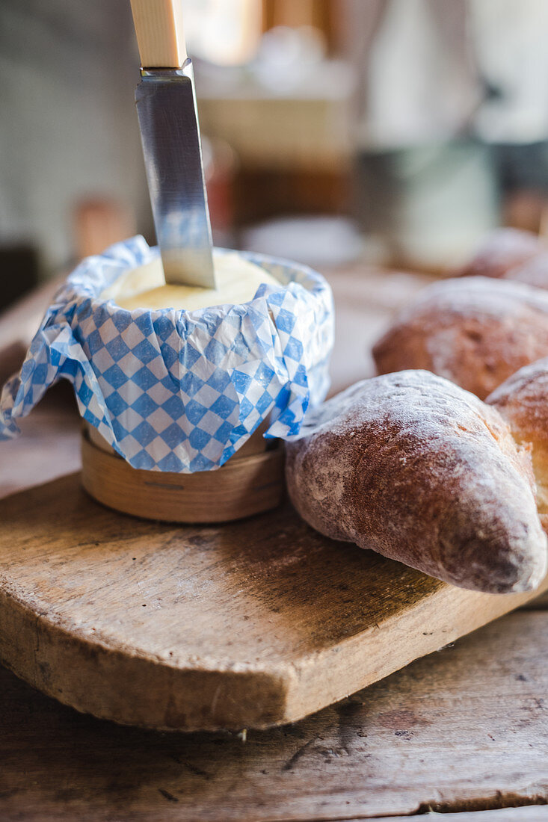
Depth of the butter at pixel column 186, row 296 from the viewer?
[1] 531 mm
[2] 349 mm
[1] 531 mm

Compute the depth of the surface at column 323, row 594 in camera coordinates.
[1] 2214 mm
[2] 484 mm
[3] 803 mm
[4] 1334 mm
[2] 484 mm

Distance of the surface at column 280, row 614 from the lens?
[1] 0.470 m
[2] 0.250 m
[1] 0.470 m

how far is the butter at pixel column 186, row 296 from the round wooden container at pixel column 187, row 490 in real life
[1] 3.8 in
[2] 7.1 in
[1] 3.8 in

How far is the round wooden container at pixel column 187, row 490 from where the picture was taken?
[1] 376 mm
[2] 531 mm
[2] 531 mm

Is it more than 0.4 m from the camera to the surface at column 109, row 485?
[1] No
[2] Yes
[2] Yes

